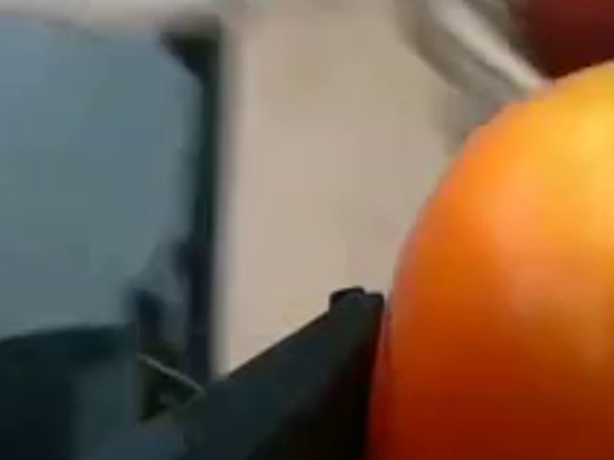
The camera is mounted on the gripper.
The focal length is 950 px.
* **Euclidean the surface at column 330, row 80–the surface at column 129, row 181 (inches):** 4.4
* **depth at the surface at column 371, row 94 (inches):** 18.0
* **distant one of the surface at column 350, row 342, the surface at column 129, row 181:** surface at column 129, row 181
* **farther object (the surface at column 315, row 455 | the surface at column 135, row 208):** surface at column 135, row 208
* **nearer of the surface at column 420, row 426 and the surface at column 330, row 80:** surface at column 420, row 426
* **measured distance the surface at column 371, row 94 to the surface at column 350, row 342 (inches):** 14.7
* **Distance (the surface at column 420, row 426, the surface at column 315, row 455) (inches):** 0.4
